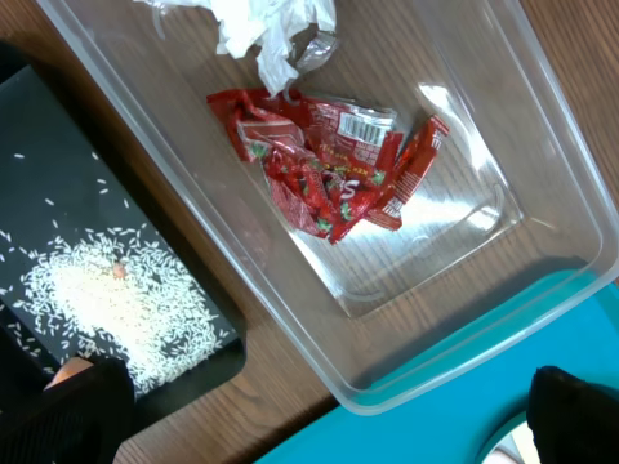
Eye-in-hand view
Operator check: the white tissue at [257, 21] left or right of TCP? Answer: Left.
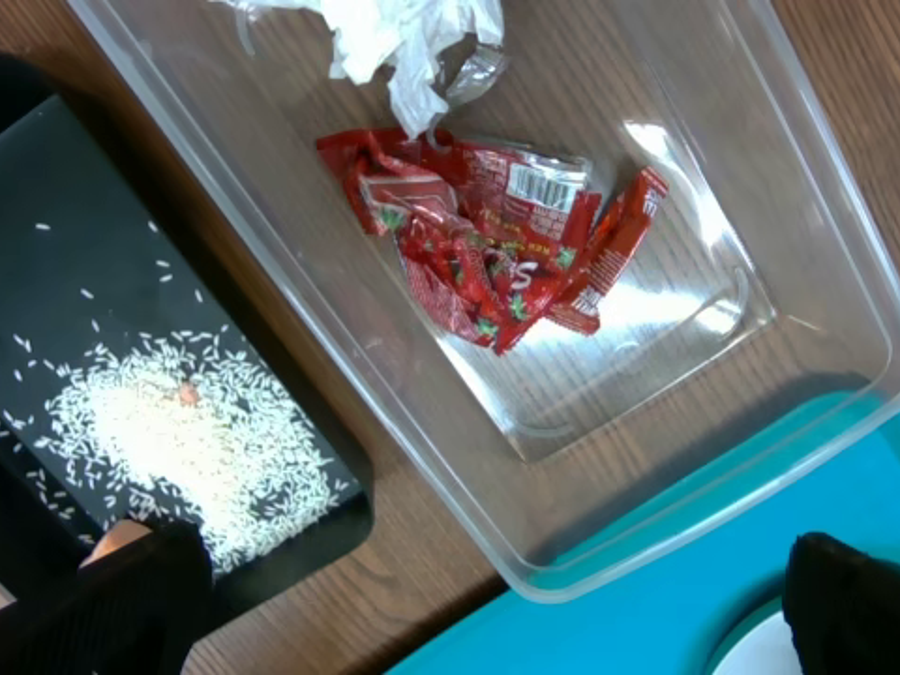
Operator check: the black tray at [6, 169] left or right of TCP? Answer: Left.
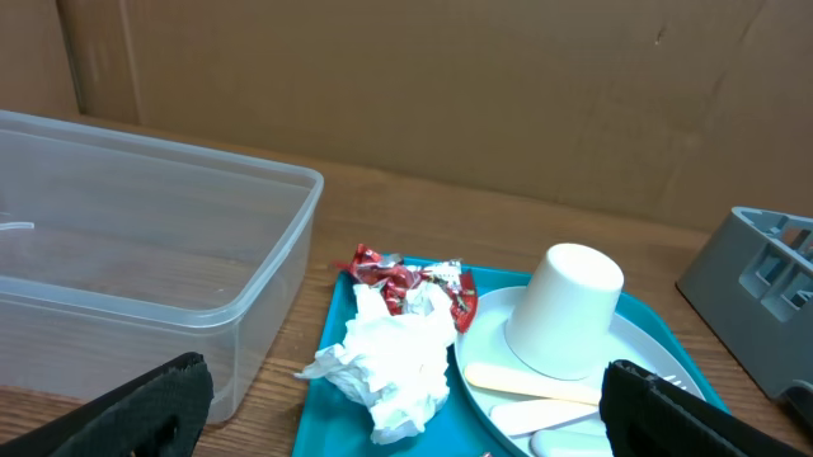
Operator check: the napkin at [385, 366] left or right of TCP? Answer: Left.
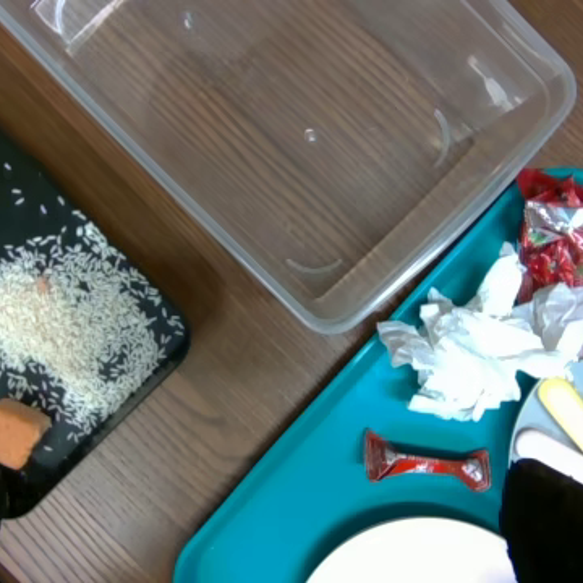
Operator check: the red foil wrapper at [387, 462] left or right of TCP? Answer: Right.
